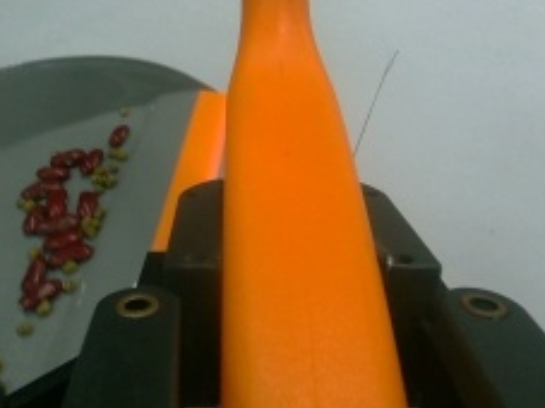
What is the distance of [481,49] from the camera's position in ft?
1.02

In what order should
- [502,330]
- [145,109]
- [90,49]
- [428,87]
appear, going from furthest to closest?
[90,49], [428,87], [145,109], [502,330]

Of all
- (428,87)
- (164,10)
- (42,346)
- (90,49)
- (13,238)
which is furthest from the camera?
(164,10)

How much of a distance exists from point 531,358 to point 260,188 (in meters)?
0.04

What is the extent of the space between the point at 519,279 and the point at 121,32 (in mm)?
289

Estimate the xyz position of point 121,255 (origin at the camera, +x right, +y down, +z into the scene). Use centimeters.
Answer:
(-6.3, 2.2, 21.4)

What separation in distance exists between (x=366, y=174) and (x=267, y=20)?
0.14 metres

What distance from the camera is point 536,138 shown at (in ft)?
0.84

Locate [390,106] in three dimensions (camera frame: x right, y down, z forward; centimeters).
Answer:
(6.1, -5.1, 27.9)

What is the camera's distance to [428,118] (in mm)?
271

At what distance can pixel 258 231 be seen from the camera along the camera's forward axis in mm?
81

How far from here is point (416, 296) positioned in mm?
81

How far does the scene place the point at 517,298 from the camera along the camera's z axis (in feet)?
0.65

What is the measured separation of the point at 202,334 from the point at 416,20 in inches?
12.20

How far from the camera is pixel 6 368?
0.18 meters

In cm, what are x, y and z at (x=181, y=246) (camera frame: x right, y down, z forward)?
(-1.5, 0.7, 8.3)

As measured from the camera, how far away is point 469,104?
27.7 centimetres

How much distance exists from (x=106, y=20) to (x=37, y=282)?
0.764 feet

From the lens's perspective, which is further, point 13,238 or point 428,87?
point 428,87

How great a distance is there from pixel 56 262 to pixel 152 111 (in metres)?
0.10

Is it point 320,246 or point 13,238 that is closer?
point 320,246

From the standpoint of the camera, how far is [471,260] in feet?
0.69

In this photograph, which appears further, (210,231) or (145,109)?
(145,109)
